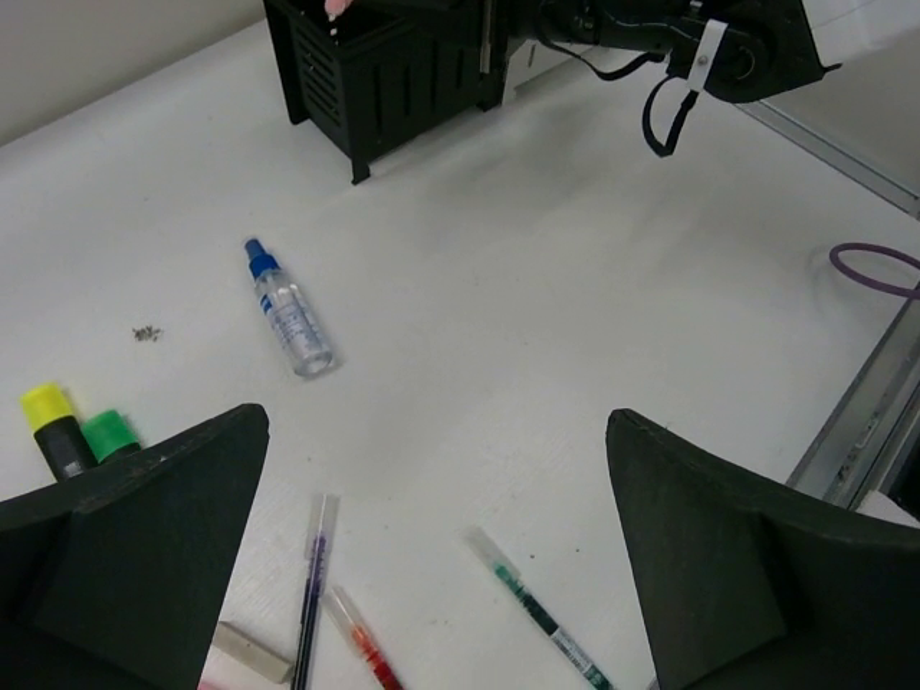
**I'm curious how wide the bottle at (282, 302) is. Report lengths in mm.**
The bottle at (282, 302): about 32mm.

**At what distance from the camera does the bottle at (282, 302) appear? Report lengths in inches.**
Close to 17in.

